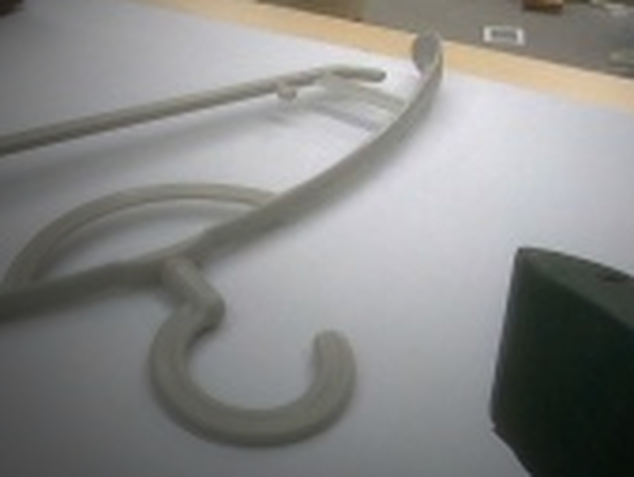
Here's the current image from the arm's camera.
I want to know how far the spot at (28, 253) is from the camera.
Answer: 0.299 metres
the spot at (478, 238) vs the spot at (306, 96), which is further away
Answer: the spot at (306, 96)
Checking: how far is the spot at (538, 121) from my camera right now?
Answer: 0.433 metres
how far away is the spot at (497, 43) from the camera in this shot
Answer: 2.254 metres
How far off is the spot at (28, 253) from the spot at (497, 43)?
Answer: 2.096 metres
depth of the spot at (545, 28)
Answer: 2.342 metres
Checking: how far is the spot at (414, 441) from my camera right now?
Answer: 0.252 metres
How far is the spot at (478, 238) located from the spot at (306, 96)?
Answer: 0.140 metres
